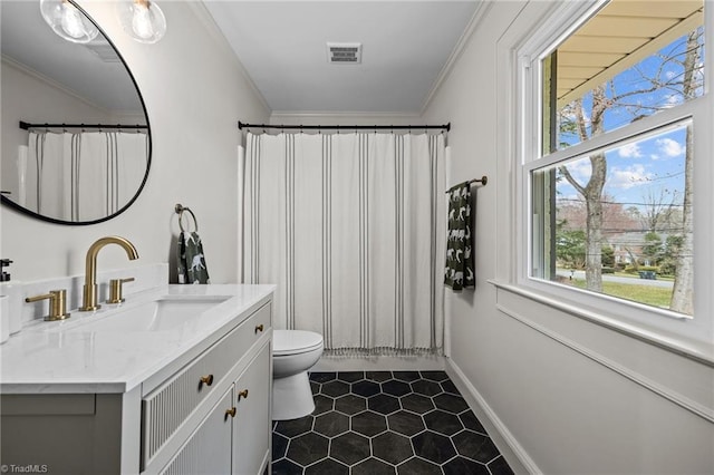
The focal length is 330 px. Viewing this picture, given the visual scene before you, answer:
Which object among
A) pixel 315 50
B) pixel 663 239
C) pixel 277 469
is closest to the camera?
pixel 663 239

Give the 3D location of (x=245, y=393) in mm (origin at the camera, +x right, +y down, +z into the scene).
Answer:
(-363, 509, 1093)

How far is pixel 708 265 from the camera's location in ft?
2.48

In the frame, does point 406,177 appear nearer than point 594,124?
No

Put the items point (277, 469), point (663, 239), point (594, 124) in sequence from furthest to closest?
point (277, 469) → point (594, 124) → point (663, 239)

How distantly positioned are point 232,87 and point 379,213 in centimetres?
138

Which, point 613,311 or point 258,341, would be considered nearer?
point 613,311

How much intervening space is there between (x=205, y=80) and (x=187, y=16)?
31 centimetres

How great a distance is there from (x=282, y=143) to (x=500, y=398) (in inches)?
84.7

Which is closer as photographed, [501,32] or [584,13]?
[584,13]

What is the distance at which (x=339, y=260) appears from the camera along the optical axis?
8.32 feet

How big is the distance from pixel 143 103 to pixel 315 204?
1330 millimetres

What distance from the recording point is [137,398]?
55 centimetres

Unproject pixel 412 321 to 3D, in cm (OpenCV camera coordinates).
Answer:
(42, 65, 256)

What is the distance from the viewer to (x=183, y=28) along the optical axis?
1692 mm

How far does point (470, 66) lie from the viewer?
205 cm

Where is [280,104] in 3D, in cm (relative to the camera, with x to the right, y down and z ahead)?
(-71, -125, 312)

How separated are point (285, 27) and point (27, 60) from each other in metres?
1.43

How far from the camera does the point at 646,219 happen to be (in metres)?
0.96

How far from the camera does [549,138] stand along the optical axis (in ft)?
4.73

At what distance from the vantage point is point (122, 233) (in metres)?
1.27

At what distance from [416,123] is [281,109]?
4.37ft

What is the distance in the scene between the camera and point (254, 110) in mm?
2850
